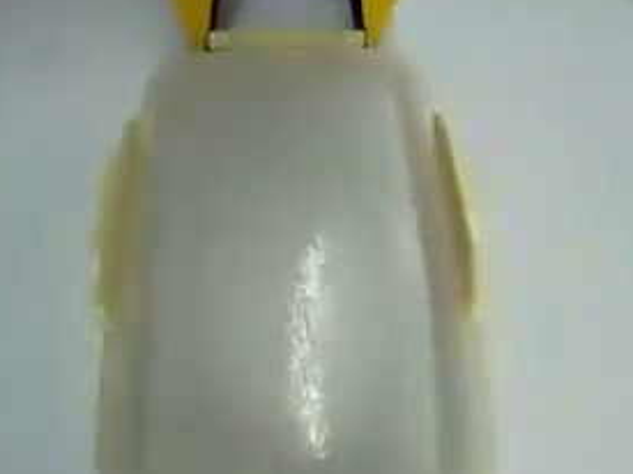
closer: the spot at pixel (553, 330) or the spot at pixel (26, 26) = spot at pixel (553, 330)
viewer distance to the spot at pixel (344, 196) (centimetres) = 16.6
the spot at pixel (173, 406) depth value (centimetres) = 13.1
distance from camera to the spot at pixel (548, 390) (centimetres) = 14.5
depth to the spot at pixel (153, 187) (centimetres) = 16.7
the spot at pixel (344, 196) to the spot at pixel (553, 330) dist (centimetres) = 8.6
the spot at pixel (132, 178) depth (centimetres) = 17.1
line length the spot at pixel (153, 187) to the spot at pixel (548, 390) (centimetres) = 15.3
